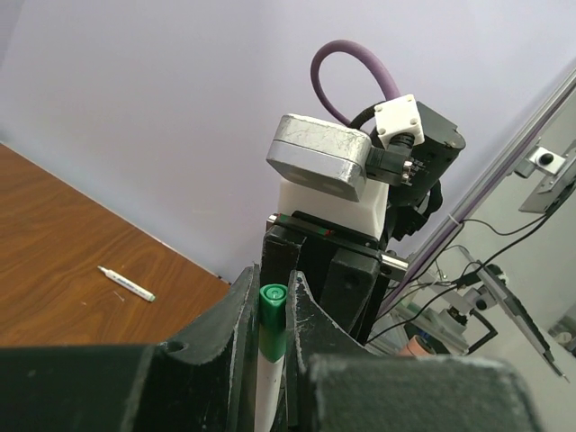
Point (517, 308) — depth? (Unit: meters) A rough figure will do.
0.64
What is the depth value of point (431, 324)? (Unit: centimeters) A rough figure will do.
138
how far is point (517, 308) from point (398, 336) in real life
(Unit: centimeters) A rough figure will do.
59
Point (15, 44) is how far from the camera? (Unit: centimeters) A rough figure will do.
75
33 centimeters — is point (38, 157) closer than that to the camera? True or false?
false
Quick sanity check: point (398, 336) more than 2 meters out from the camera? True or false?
false
